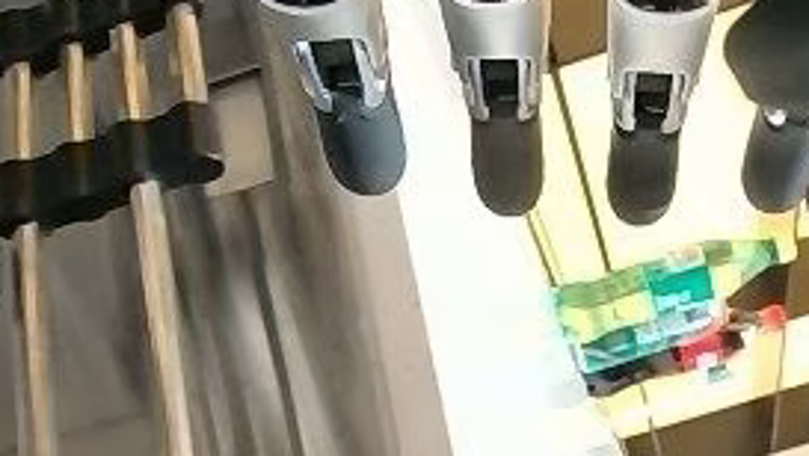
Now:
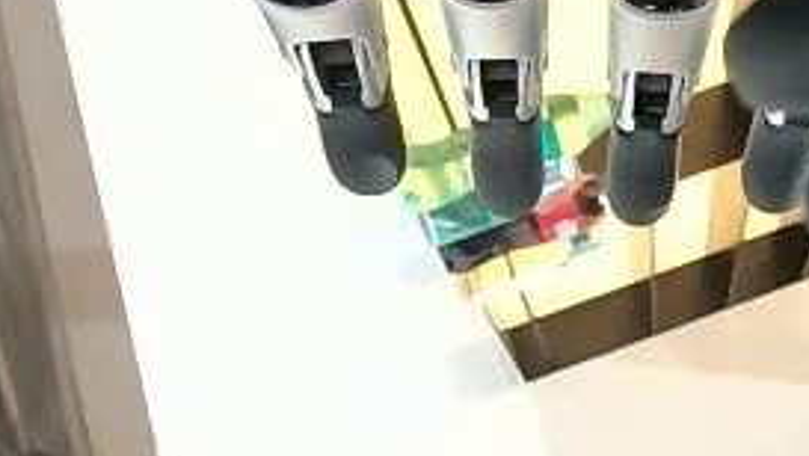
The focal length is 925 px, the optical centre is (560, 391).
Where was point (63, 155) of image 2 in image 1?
[417, 405]
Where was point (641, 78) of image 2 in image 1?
on the gripper
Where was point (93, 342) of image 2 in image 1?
out of view
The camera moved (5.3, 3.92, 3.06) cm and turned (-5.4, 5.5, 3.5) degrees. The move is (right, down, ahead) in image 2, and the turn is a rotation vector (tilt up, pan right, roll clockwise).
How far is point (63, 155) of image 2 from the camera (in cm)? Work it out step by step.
In image 1: (417, 405)
Lens distortion: small
With the camera's turn undone = (417, 405) rotated by (5.4, -5.5, -3.5) degrees = (322, 329)
Shift in x = 322 - 63 = 259 px
Pixels from centre = 322 - 560 = -238 px
Depth = (focal length · move right - pixels from centre · move ahead) / shift = (925 · 5.3 - (-238) · 3.06) / 259 = (4902.5 - (-728.28)) / 259 = 5630.78 / 259 = 21.7 cm
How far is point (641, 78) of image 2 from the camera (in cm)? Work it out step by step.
In image 1: it moves with the camera, so can't triangulate
Estimated depth ≈ 16.6 cm
